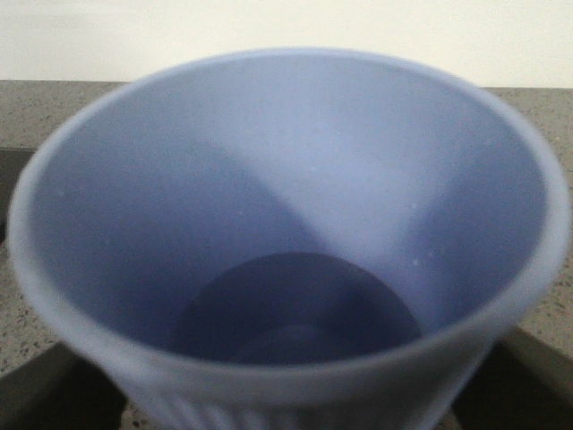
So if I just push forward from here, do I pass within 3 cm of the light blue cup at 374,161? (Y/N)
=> N.
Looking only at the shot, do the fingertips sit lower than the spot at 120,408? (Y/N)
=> N.
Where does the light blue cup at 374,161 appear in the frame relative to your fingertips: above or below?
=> Above.
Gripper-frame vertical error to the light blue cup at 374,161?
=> 4.3 cm up.
